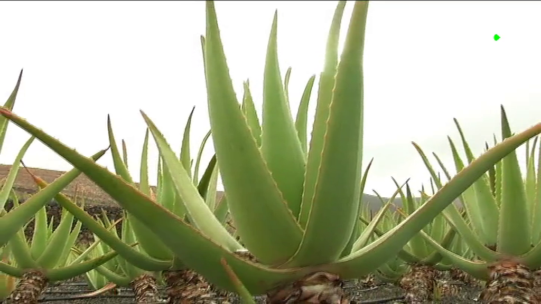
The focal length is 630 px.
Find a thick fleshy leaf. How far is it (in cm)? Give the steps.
Pixel: (280, 132)
Edge pixels: (274, 13), (294, 215)
Apparent span = √((294 − 274)² + (215 − 13)²) = 203 px
Actual span ≈ 36.0 cm
Depth = focal length × actual span ÷ apparent span = 630 × 36.0 ÷ 203 = 111.7 cm
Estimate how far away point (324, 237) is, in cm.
97.6
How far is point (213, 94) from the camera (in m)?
1.04
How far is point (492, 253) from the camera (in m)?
1.41
